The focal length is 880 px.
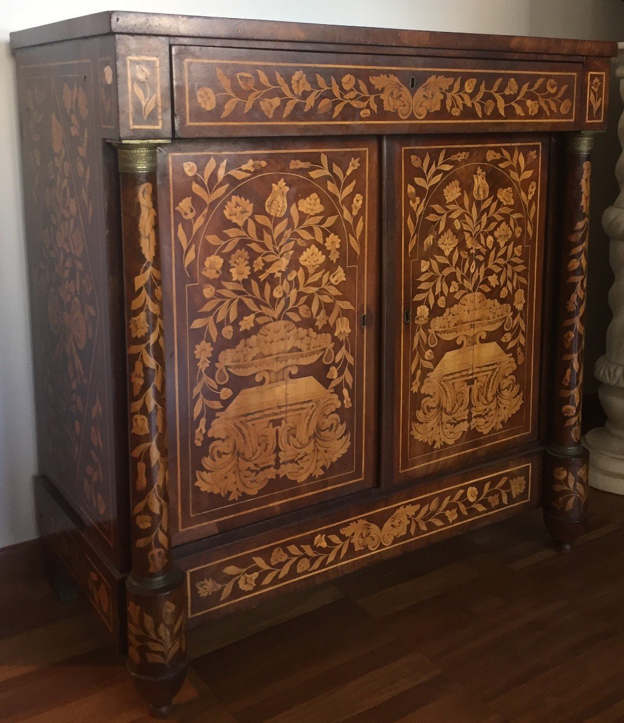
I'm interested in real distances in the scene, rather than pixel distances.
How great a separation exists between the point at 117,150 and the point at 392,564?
51.6 inches

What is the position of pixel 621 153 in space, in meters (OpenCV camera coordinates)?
(0.96, -0.64, 2.73)

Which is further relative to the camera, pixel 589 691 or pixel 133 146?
pixel 589 691

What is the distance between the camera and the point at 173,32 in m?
1.44

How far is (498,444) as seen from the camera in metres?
2.21

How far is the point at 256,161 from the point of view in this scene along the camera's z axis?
1.65 meters

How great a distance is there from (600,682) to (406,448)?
0.63 metres

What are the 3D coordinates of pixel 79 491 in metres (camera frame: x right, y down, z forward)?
(-0.50, 0.28, 1.90)

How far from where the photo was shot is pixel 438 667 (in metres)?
1.88

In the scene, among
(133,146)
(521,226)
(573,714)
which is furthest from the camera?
(521,226)

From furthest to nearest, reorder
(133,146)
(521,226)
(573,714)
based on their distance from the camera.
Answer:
(521,226), (573,714), (133,146)

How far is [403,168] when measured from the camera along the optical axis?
6.04 feet

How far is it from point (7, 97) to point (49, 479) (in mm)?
888

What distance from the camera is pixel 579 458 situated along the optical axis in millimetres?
2277

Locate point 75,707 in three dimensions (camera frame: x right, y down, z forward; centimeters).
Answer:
(-47, 69, 176)

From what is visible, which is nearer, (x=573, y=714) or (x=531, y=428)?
(x=573, y=714)

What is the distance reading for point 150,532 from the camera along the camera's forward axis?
5.33 ft

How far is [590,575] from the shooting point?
225 centimetres

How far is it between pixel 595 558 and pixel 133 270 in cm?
150

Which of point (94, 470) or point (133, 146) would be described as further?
point (94, 470)

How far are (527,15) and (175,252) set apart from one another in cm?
172

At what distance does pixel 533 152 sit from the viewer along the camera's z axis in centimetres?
207

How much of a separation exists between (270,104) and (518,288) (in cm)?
84
